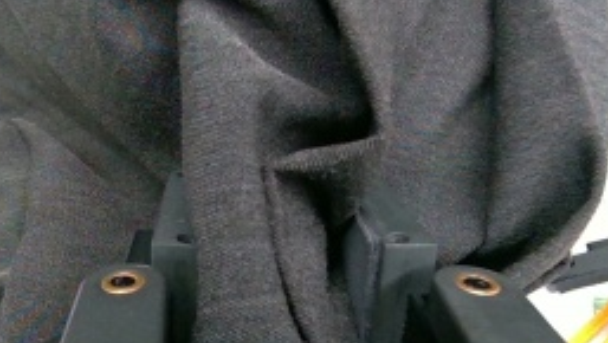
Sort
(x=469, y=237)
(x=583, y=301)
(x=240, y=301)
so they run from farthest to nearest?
(x=583, y=301) > (x=469, y=237) > (x=240, y=301)

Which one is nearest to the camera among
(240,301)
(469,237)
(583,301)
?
(240,301)

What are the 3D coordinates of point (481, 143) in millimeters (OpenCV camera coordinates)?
(40, -6, 124)

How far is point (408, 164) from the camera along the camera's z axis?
0.393 feet

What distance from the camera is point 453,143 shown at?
0.123 m

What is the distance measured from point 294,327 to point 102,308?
3.2 cm

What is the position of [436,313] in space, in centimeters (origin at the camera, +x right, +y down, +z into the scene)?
(1.9, 2.1, 7.6)

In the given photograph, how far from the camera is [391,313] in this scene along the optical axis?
0.087 metres

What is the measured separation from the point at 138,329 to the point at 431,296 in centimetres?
4.3

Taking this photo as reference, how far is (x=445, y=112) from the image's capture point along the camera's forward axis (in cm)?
12.1

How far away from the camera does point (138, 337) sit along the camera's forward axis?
61 millimetres

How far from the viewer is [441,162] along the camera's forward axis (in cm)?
12.2

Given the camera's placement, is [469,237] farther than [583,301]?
No

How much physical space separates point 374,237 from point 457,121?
0.155ft

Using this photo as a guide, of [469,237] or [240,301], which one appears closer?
[240,301]

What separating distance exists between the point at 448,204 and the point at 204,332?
0.217ft

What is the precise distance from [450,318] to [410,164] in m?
0.053

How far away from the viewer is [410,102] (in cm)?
12.0

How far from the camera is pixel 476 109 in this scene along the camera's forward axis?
0.125 meters

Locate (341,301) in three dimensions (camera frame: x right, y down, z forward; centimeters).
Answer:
(0.7, 2.4, 9.6)

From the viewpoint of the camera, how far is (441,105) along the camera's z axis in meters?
0.121
